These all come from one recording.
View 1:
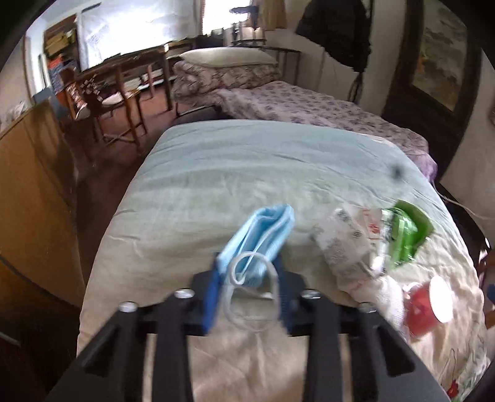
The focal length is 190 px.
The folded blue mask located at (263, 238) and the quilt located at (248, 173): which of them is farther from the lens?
quilt
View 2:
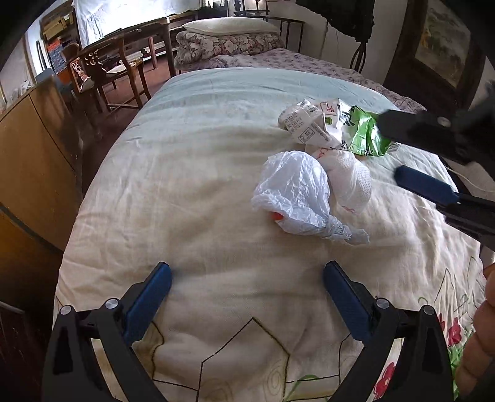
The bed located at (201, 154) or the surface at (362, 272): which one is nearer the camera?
surface at (362, 272)
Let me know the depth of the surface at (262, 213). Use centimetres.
12.4
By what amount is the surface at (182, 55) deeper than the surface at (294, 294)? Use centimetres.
89.6
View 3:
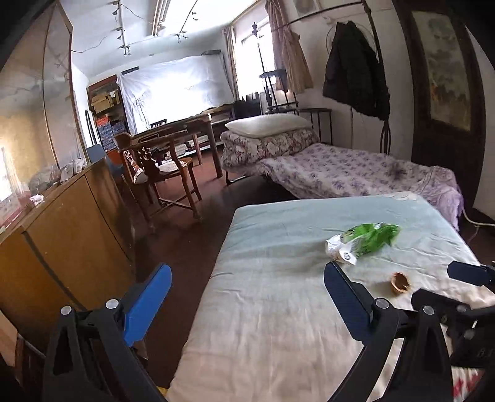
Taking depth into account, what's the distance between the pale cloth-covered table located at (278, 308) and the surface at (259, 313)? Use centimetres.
2.4
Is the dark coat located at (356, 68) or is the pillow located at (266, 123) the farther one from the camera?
pillow
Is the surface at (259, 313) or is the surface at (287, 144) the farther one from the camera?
surface at (287, 144)
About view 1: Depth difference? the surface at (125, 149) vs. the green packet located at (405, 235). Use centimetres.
109.0
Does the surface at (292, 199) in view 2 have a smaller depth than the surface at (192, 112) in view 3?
Yes.
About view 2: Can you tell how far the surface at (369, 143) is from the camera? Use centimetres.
13.5
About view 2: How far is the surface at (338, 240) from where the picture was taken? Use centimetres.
11.3
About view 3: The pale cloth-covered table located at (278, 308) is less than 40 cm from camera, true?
Yes.
